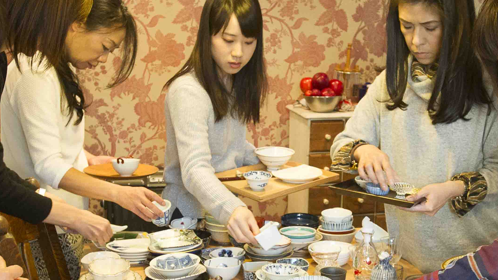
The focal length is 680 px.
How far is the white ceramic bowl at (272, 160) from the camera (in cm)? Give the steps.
Endpoints: (254, 151), (294, 151)
Real size ≈ 14.3 cm
Size in pixels = 294 − 254 = 40 px
Depth = focal length × real size / size in pixels = 680 × 14.3 / 40 = 243.1 cm
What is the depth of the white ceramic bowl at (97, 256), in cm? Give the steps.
Endpoints: (81, 266), (117, 253)
Real size ≈ 11.6 cm
Size in pixels = √((117 − 81)² + (266 − 253)²) = 38 px
Depth = focal length × real size / size in pixels = 680 × 11.6 / 38 = 207.6 cm
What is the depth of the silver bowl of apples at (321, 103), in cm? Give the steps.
Endpoints: (305, 99), (341, 99)
Real size ≈ 23.4 cm
Size in pixels = 341 − 305 = 36 px
Depth = focal length × real size / size in pixels = 680 × 23.4 / 36 = 442.0 cm
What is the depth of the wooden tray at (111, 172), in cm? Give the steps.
Endpoints: (83, 170), (158, 170)
Real size ≈ 35.8 cm
Size in pixels = 158 − 83 = 75 px
Depth = focal length × real size / size in pixels = 680 × 35.8 / 75 = 324.6 cm
